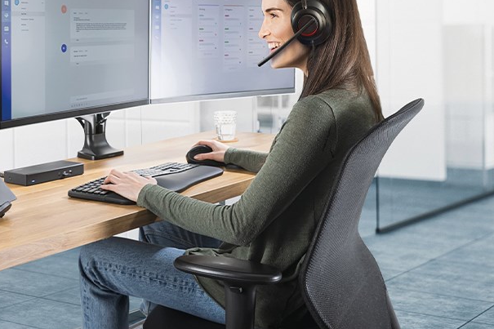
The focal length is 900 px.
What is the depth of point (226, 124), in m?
3.111
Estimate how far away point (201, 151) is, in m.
2.574
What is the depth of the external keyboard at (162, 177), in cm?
223.8
